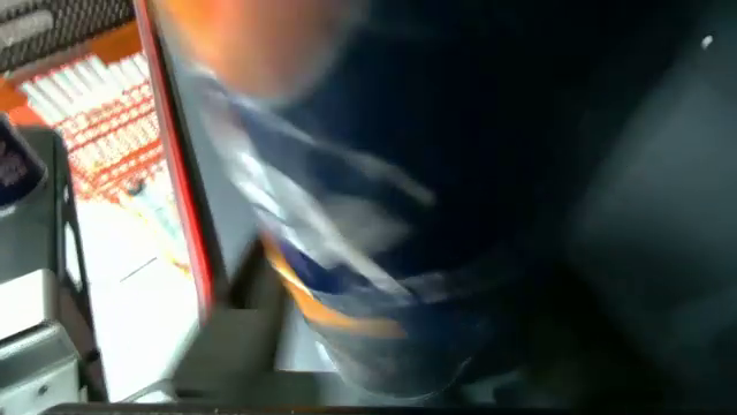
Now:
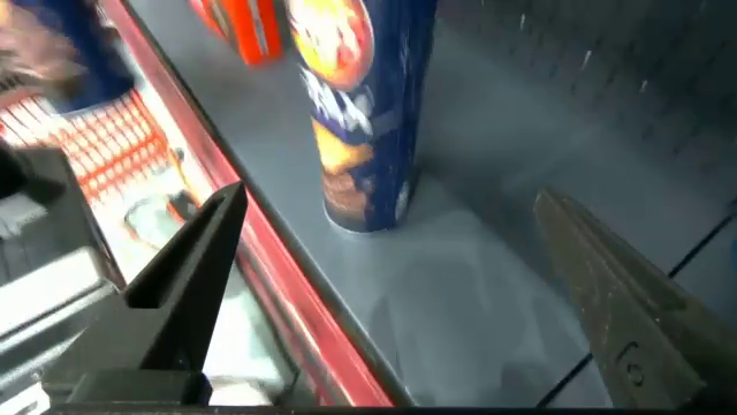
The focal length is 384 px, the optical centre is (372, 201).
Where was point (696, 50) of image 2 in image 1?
out of view
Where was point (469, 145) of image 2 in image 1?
[591, 224]
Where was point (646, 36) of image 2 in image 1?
out of view
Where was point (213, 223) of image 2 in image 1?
on the gripper
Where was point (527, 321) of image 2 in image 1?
out of view
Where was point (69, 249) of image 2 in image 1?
[23, 269]
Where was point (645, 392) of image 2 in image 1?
on the gripper
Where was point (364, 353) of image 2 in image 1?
out of view
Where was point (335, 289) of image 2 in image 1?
out of view
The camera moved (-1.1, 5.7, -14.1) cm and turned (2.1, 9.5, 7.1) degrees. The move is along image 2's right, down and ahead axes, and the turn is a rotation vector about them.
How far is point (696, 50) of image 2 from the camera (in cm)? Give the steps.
In image 1: out of view, so can't triangulate
Estimated depth ≈ 26.5 cm
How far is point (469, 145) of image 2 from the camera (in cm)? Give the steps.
In image 1: (591, 224)
Lens distortion: small
With the camera's turn undone = (591, 224) rotated by (-2.1, -9.5, -7.1) degrees = (516, 214)
Parallax in y = 214 - 145 = 69 px
Pixels from centre = 214 - 201 = 13 px
Depth = (focal length * move down - pixels from centre * move ahead) / parallax = (384 * 5.7 - 13 * (-14.1)) / 69 = (2188.8 - (-183.3)) / 69 = 2372.1 / 69 = 34.4 cm
